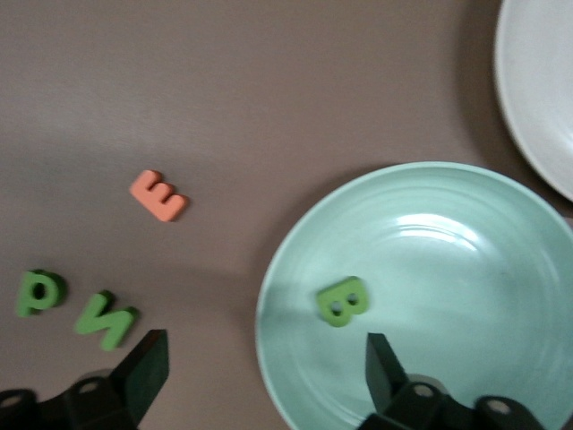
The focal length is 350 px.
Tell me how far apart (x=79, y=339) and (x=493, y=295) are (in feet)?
0.915

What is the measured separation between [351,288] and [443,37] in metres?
0.165

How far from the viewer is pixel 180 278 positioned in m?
0.232

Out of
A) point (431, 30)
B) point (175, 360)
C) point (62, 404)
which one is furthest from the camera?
point (175, 360)

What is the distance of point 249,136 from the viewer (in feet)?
0.725

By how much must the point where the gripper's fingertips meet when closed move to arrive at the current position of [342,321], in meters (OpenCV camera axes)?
(0.044, 0.002, 0.053)

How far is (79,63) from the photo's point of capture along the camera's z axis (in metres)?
0.219

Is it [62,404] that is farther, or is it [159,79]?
[159,79]

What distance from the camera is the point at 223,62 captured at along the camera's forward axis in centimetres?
21.7

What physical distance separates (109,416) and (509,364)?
236 millimetres

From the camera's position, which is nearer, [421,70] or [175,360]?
[421,70]

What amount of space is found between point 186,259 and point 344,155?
123mm

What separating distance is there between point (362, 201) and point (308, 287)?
0.210 ft

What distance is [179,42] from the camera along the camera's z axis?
0.710 feet

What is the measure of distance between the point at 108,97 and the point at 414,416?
0.777 feet

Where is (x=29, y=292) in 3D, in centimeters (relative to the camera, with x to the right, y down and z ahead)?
(-17.2, 4.9, 22.8)

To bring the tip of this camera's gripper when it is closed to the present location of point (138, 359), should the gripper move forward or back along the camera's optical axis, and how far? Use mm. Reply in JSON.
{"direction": "back", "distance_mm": 41}

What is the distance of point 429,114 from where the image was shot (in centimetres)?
21.7

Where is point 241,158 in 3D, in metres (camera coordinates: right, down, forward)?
(-0.031, -0.039, 0.223)

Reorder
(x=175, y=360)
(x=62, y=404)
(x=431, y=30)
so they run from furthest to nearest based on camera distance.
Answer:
(x=175, y=360) > (x=431, y=30) > (x=62, y=404)

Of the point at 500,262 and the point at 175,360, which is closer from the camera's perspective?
the point at 500,262

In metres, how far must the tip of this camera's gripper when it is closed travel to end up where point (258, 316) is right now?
0.039

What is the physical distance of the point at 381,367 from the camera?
4.88 inches

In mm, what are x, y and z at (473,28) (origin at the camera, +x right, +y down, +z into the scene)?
(113, -117, 211)

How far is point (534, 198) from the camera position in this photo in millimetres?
192

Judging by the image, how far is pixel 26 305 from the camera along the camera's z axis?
22.9 cm

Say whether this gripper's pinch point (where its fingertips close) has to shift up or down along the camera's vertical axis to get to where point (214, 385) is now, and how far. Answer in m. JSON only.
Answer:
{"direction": "down", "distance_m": 0.053}
